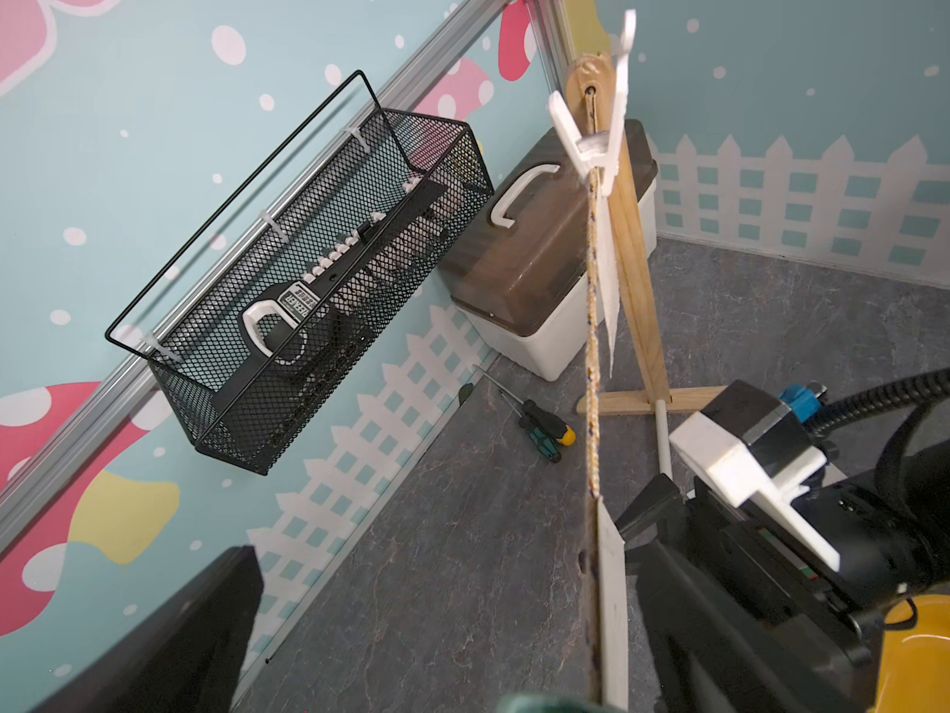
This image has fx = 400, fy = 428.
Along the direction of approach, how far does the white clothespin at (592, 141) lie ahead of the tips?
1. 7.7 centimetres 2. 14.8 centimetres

2.

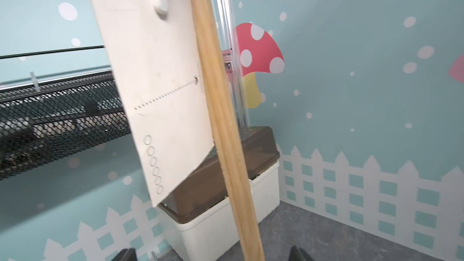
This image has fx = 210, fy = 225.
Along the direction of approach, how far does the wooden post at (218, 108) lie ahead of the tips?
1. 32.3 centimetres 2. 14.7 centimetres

2.

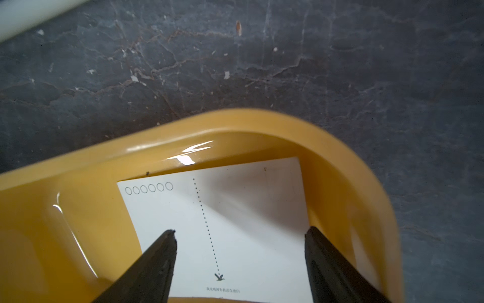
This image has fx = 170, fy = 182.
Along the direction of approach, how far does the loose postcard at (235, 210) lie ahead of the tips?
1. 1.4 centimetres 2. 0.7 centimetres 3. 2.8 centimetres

3.

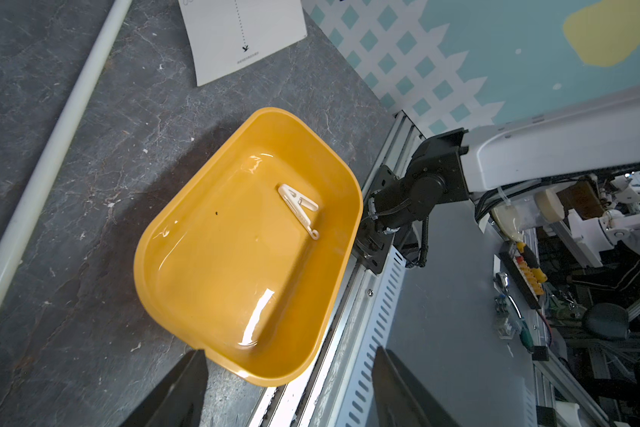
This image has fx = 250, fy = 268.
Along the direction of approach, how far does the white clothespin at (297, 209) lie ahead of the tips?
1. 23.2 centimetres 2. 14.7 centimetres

1.

